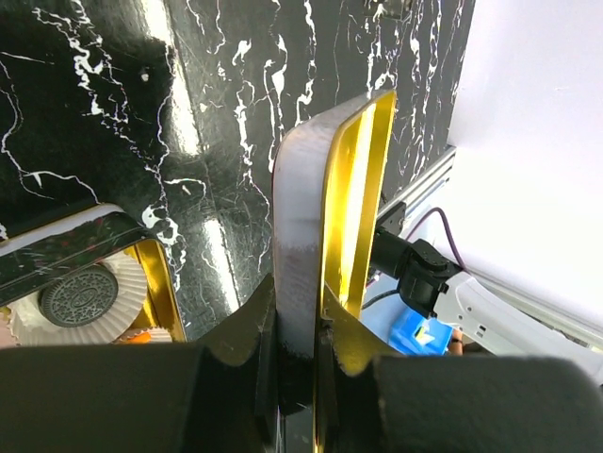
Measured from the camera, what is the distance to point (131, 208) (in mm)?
263

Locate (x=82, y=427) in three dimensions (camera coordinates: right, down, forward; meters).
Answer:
(-0.017, 0.016, 0.029)

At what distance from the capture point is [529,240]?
73.9 centimetres

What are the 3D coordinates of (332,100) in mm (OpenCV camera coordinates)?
(31, -136, 386)

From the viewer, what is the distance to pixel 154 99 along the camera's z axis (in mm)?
243

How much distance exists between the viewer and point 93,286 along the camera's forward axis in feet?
0.804

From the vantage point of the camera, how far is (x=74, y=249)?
20.5 centimetres

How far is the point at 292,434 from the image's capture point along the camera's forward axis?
109 millimetres

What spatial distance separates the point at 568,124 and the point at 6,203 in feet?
2.386

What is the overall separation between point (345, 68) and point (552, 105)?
41.7 cm

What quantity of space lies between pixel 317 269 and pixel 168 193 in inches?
8.63

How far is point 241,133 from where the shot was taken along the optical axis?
311mm

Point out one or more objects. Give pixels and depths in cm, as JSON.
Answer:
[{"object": "lid", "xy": [301, 189], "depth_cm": 8.7}, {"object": "black cookie", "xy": [80, 295], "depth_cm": 24.1}]

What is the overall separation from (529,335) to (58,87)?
1.660 ft

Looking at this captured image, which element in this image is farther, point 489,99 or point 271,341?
point 489,99

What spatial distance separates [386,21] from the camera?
40.2 cm

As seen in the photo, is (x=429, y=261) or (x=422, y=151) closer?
(x=429, y=261)

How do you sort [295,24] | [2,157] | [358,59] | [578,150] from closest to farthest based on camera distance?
[2,157]
[295,24]
[358,59]
[578,150]
